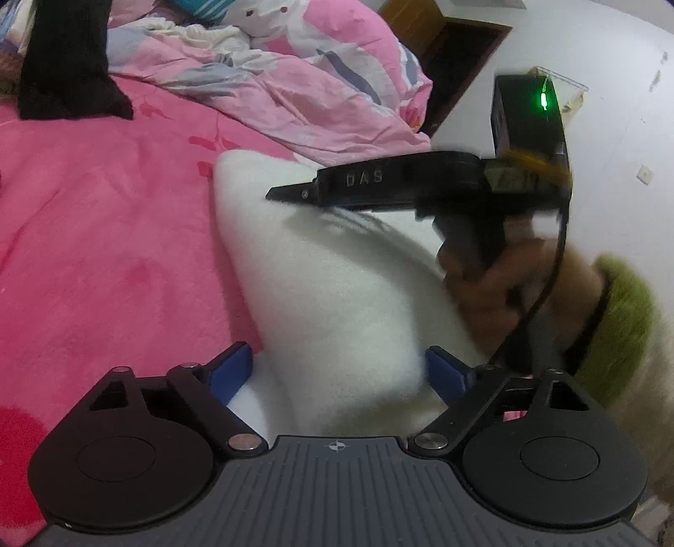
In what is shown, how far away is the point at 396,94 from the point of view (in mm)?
828

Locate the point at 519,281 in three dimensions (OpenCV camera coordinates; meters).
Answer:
(0.100, 0.001, 0.155)

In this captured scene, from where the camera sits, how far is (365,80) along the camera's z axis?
759 millimetres

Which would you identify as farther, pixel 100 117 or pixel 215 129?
pixel 215 129

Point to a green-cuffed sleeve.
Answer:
[619, 328]

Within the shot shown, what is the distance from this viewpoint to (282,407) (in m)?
0.134

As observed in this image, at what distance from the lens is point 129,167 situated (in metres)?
0.209

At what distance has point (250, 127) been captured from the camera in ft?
1.710

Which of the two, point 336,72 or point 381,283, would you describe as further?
point 336,72

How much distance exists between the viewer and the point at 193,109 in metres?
0.444

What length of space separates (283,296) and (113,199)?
140 mm

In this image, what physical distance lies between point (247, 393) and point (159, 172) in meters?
0.211

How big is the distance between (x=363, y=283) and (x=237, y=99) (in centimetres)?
53.2

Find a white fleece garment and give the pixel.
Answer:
(329, 286)

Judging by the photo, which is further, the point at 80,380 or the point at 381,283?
the point at 381,283

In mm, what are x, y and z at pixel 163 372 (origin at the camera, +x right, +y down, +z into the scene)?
(-74, 40, 116)

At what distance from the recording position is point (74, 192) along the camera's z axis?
146 millimetres

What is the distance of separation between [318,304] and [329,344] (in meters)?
0.020

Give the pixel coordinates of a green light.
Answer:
(543, 100)

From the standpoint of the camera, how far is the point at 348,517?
42mm
